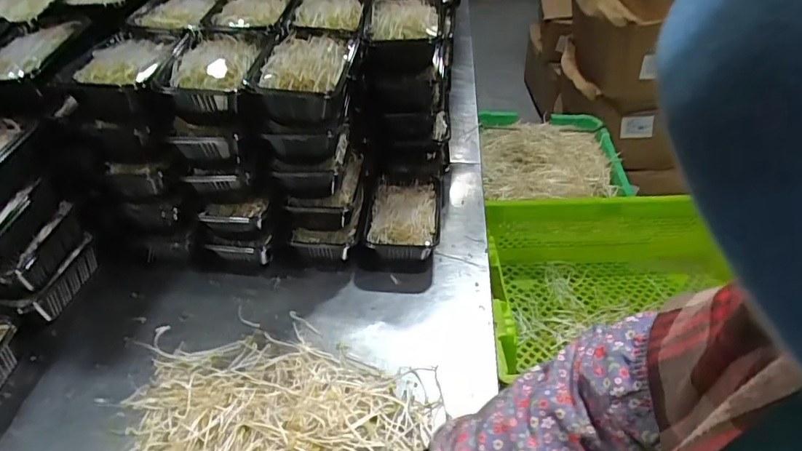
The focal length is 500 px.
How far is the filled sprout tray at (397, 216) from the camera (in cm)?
86.5
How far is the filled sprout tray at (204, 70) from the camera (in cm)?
71.2
